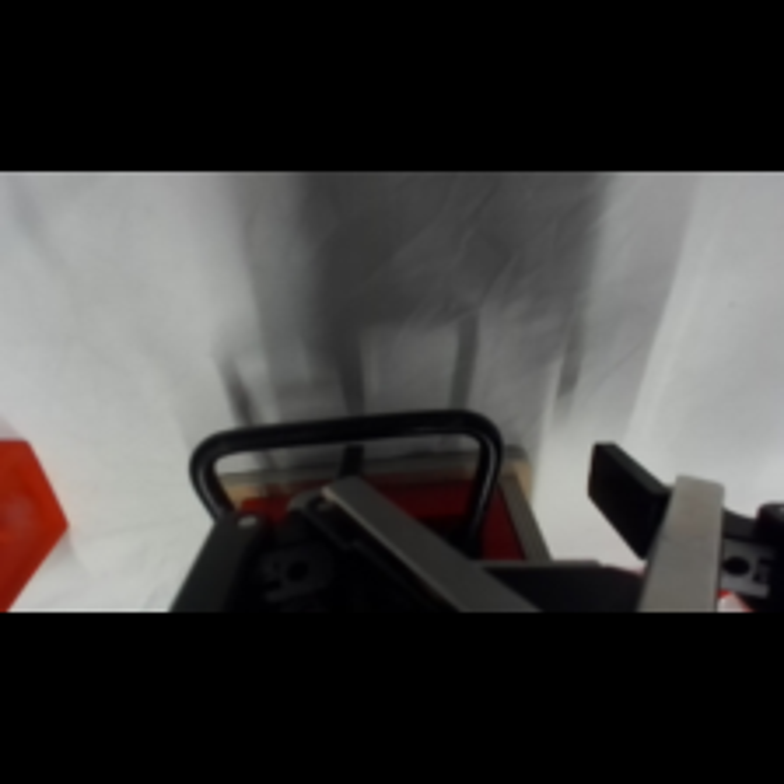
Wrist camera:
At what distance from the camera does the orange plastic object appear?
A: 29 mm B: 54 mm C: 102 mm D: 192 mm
D
